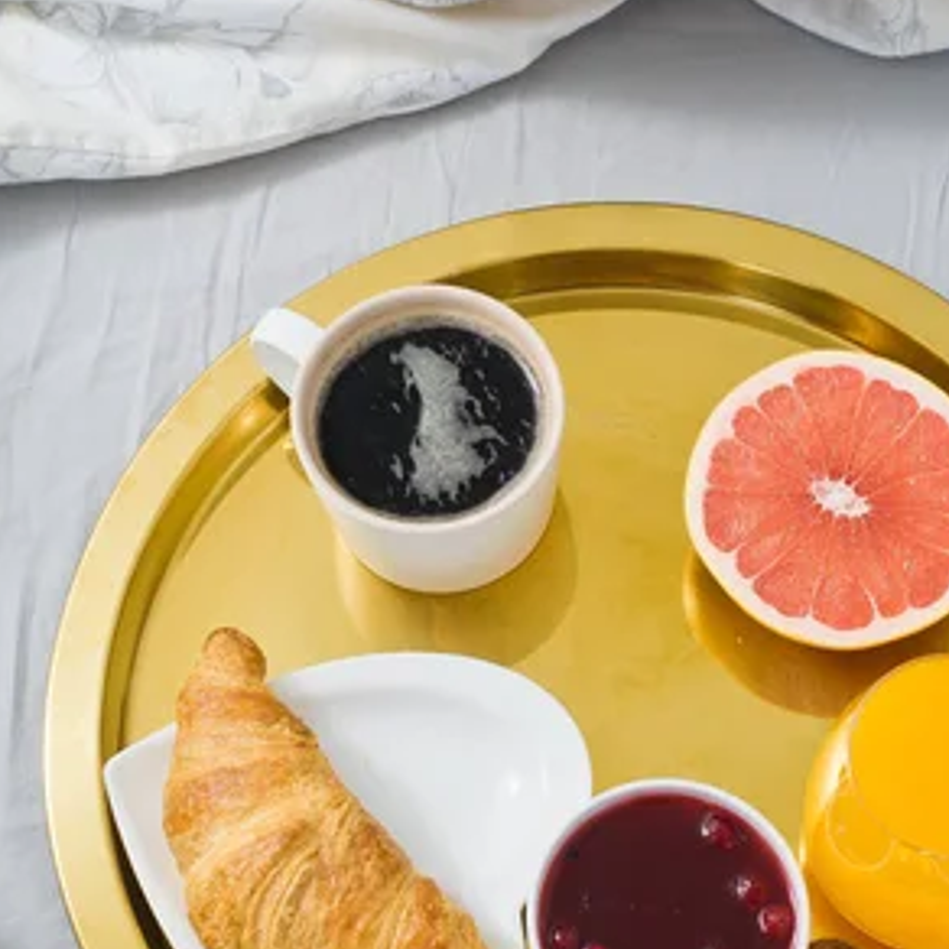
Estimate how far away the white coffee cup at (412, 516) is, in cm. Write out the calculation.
Edge pixels: (261, 368), (558, 368)
Physical size: about 14.3 cm
Size in the image = 558 - 261 = 297 px
Focal length: about 2080 px
Depth = focal length * physical size / size in the image = 2080 * 14.3 / 297 = 100.1 cm
